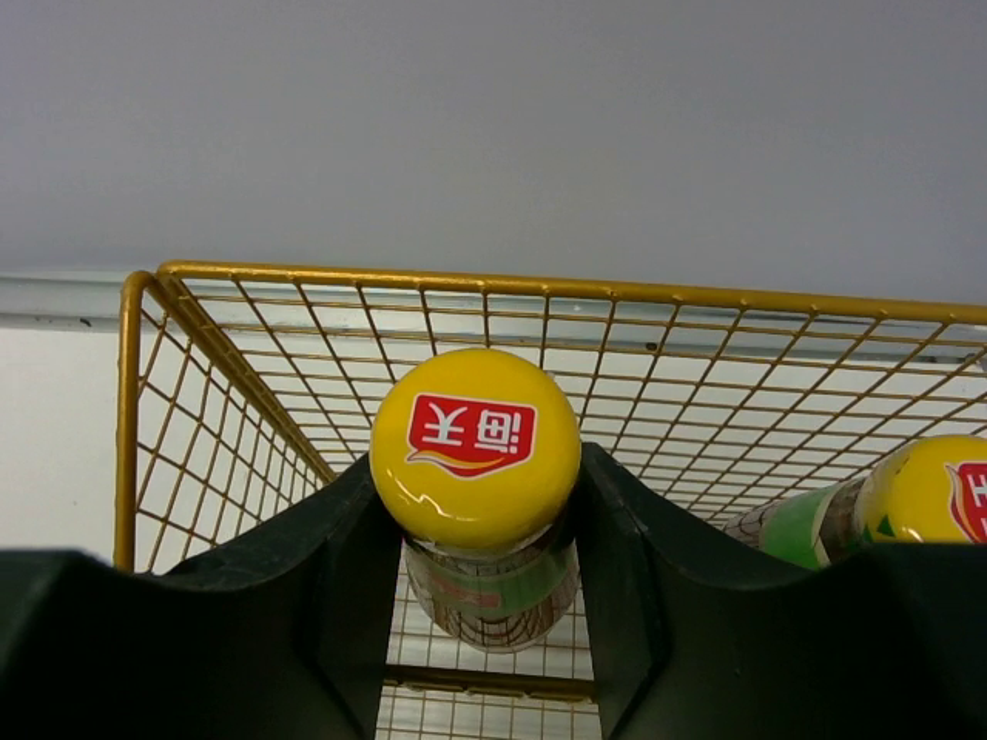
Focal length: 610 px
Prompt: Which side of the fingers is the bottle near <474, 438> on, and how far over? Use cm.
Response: 0.2 cm to the left

